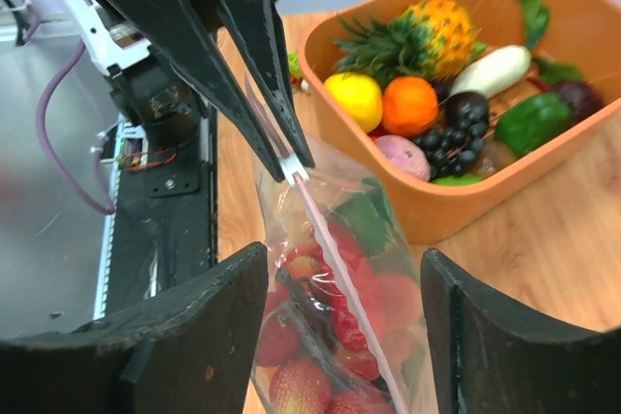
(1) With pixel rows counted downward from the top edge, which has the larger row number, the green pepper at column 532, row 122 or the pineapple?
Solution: the green pepper
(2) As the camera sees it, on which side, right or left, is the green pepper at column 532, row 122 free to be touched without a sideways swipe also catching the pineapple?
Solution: right
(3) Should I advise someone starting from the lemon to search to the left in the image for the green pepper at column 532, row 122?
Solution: no
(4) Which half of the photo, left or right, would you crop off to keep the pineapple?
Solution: left
